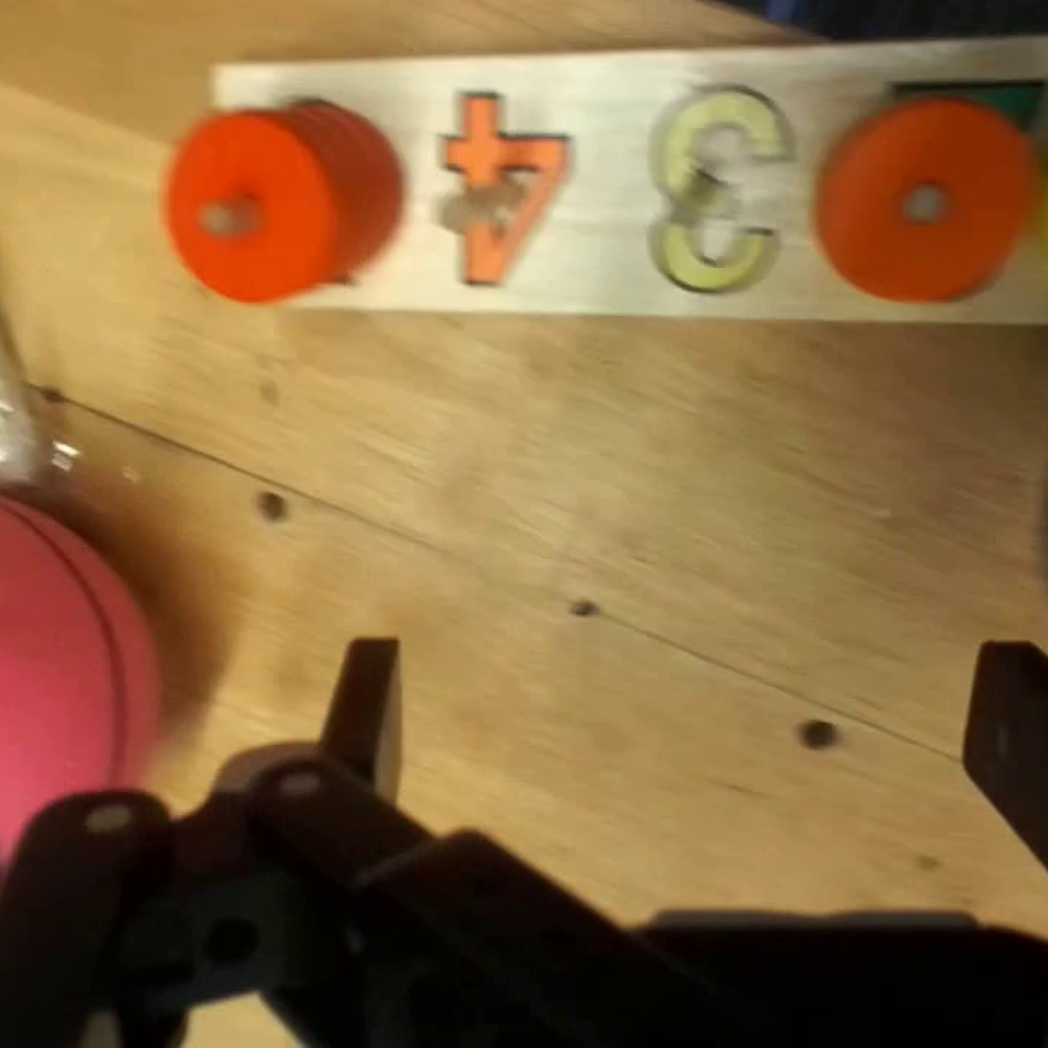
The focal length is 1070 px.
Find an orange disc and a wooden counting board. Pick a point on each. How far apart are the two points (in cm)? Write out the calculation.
Orange disc: at (932, 172), depth ≈ 19.0 cm
Wooden counting board: at (1023, 179), depth ≈ 18.7 cm
Gap across the image ≈ 1.5 cm
Depth gap = 19.0 − 18.7 = 0.3 cm
Total distance = √(gap across the image² + depth gap²) = √(1.5² + 0.3²) = 1.5 cm
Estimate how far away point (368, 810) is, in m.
0.110
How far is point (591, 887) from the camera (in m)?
0.319
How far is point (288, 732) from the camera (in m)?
0.322
